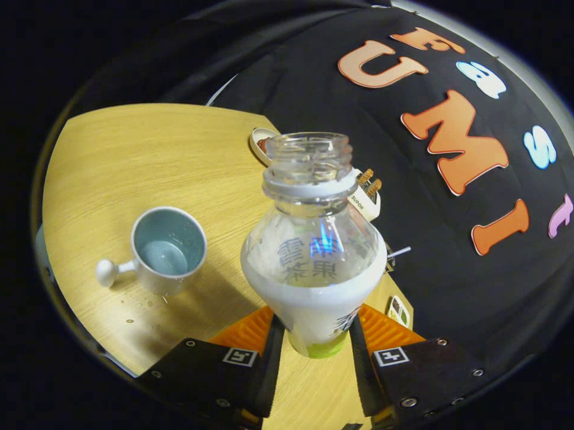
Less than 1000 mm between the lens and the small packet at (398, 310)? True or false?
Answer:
true
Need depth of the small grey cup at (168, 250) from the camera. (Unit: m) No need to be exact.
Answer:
0.20 m
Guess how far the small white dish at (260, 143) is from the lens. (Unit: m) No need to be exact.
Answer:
0.53 m
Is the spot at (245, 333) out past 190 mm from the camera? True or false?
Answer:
false
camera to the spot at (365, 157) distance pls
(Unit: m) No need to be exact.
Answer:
0.60 m
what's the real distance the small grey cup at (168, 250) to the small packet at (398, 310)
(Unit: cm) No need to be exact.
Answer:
63 cm
